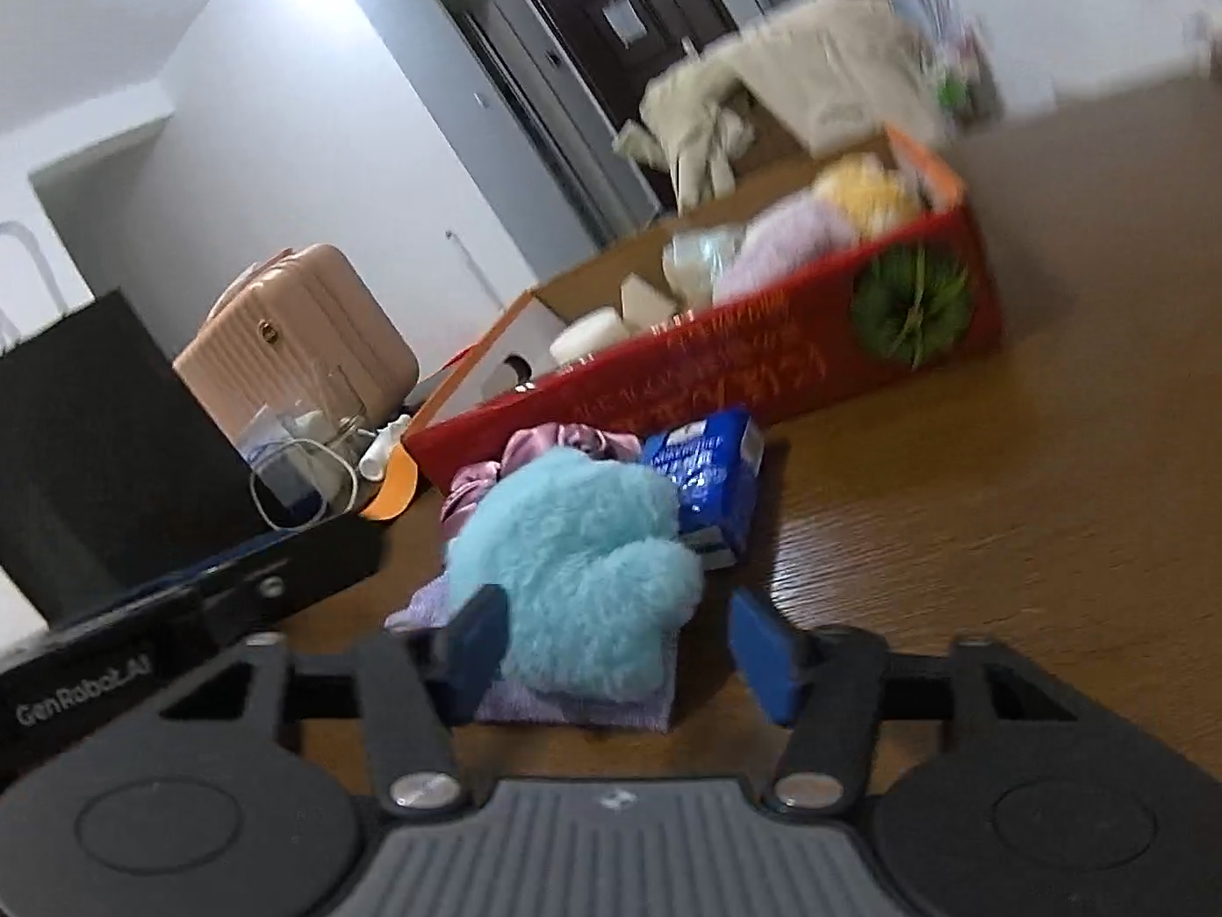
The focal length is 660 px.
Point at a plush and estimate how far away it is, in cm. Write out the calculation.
Position in the image: (576, 538)
Edges: (546, 692), (600, 461)
Size in pixels = √((600 - 546)² + (692 - 461)²) = 237 px
True size ≈ 7.6 cm
Depth = focal length · true size / size in pixels = 660 · 7.6 / 237 = 21.2 cm
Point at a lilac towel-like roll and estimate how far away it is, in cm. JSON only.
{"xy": [508, 701], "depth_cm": 22.7}
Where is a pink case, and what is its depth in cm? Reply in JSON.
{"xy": [298, 316], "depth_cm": 62.4}
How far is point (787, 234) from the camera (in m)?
0.347
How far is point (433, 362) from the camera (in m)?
3.239
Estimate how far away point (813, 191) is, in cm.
40.4
